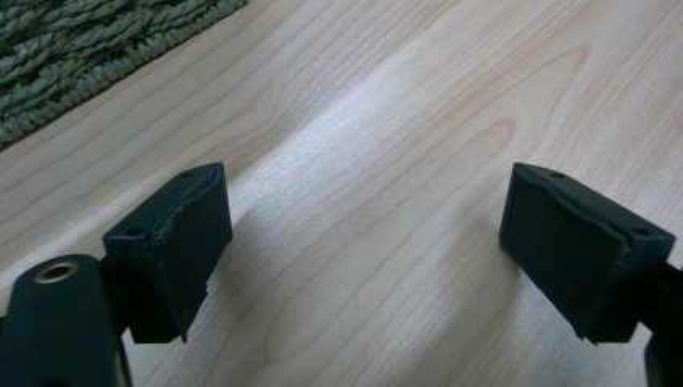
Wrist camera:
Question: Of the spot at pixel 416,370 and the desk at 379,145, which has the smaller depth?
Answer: Going with the spot at pixel 416,370.

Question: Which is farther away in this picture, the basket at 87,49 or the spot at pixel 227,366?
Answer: The basket at 87,49 is farther.

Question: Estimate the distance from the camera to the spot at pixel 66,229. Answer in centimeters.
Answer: Close to 10.3 cm.

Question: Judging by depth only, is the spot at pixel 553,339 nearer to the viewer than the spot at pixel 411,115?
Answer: yes

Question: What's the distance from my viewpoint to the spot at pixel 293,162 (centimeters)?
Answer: The spot at pixel 293,162 sits about 11.2 cm away.

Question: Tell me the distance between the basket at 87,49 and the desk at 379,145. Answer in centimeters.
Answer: It comes to 9.8 cm.

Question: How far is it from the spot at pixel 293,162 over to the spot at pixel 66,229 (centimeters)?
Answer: Just about 7.0 cm.

